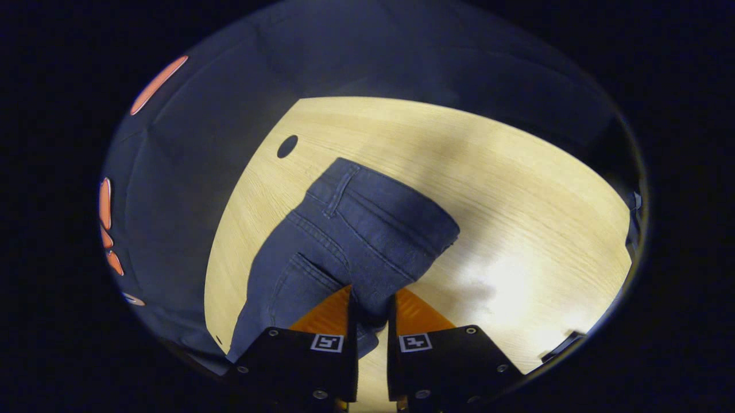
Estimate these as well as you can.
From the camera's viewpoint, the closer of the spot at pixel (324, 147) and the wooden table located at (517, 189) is the wooden table located at (517, 189).
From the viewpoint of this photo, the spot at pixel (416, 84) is 403 millimeters away.
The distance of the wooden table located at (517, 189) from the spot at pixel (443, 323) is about 147 millimeters.
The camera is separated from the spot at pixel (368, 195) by 178 millimeters.
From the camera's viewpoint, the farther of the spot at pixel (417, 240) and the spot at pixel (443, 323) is the spot at pixel (417, 240).
